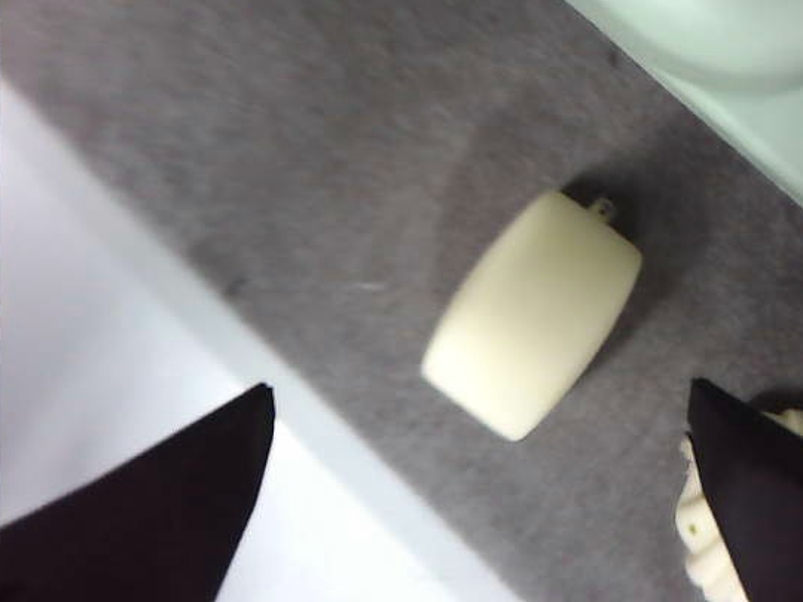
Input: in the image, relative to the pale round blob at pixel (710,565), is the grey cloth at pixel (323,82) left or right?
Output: left
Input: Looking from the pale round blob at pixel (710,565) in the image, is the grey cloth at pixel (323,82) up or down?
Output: up
